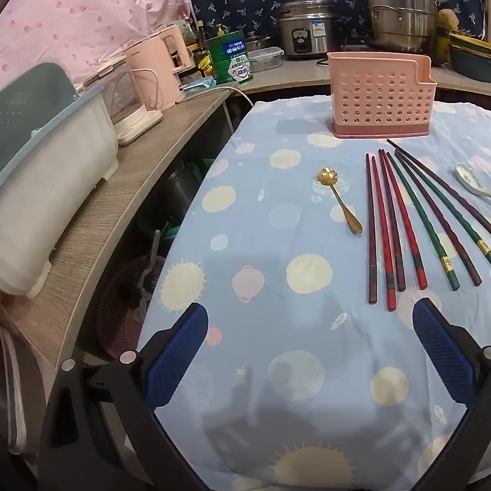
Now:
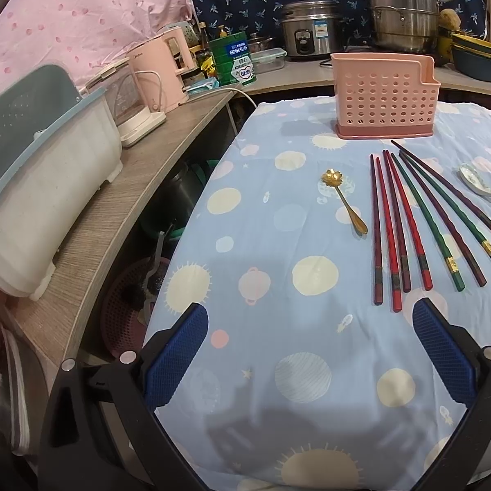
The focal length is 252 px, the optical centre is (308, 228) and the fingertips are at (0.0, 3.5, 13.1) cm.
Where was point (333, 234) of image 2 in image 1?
[328, 232]
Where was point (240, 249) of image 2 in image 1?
[235, 247]
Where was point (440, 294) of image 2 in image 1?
[434, 293]
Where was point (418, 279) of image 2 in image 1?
[412, 278]
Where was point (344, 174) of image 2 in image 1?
[339, 173]
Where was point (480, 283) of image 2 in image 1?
[475, 283]
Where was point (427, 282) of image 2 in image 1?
[421, 281]
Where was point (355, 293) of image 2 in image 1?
[349, 292]
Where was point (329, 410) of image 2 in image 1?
[326, 409]
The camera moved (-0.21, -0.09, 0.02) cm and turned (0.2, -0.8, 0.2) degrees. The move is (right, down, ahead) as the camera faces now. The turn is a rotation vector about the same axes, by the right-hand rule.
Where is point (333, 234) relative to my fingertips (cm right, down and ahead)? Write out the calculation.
In image 1: (328, 232)
Lens distortion: small
Without the rotation = (328, 232) rotated by (-0.2, 0.8, -0.2) degrees = (332, 233)
Shift in x = 332 - 333 = -1 px, too small to triangulate
Estimated depth ≈ 28.6 cm
Right of the camera = (x - centre x) * depth / focal length = (333 - 308) * 28.6 / 252 = 2.8 cm
Down from the camera = (y - centre y) * depth / focal length = (234 - 228) * 28.6 / 252 = 0.7 cm
Offset = (right, down, depth) - fingertips = (2.8, 0.7, 28.6) - (0.0, 3.5, 13.1) = (2.8, -2.8, 15.5) cm
If I closed now, would that point be between the fingertips? no
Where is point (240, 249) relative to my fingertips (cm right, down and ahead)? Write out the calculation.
In image 1: (235, 247)
Lens distortion: small
Without the rotation = (235, 247) rotated by (-0.2, 0.8, -0.2) degrees = (239, 248)
Shift in x = 239 - 240 = -1 px, too small to triangulate
Estimated depth ≈ 28.8 cm
Right of the camera ≈ -7.9 cm
Down from the camera ≈ 2.5 cm
Offset = (right, down, depth) - fingertips = (-7.9, 2.5, 28.8) - (0.0, 3.5, 13.1) = (-7.9, -1.0, 15.7) cm
If I closed now, would that point be between the fingertips? no
